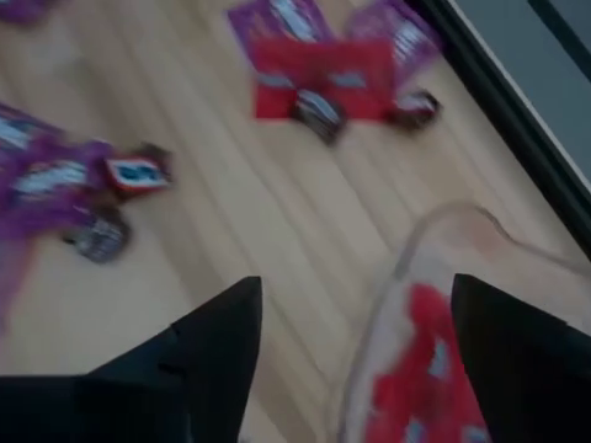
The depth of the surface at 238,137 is 31.1 centimetres.
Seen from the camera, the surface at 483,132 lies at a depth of 32.0 centimetres.
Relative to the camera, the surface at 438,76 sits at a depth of 32.9 centimetres.
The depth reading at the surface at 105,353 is 27.6 centimetres.
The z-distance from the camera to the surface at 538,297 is 29.6 centimetres.
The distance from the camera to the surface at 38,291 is 28.2 centimetres.
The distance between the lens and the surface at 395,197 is 30.6 centimetres.
